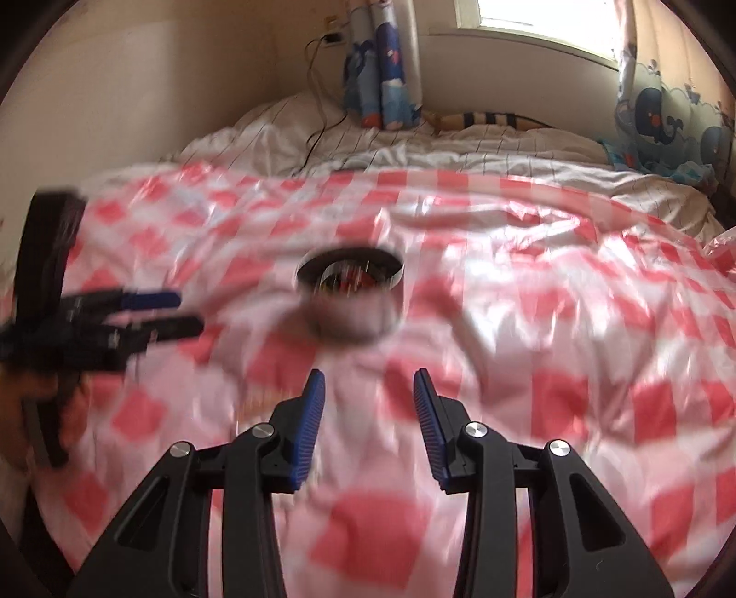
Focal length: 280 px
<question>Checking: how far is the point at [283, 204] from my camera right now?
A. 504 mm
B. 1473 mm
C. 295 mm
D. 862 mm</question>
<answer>A</answer>
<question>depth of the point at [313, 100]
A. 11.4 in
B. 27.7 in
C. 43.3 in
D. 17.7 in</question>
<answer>B</answer>
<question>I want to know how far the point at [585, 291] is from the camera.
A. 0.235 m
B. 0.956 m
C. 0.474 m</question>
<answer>A</answer>
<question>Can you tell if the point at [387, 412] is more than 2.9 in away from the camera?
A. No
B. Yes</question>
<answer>B</answer>
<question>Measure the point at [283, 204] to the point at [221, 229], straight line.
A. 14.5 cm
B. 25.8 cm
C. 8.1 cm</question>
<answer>A</answer>
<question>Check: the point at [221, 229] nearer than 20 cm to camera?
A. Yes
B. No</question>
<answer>B</answer>
